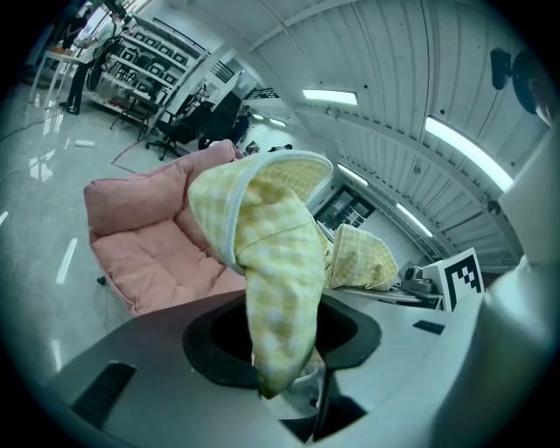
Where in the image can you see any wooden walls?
This photo doesn't show any wooden walls.
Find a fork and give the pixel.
I can't see the fork here.
Using depth, how far is the cloth at (271,254) from the surface at (335,155)? Give it in feet. Roughly is fine.
16 ft
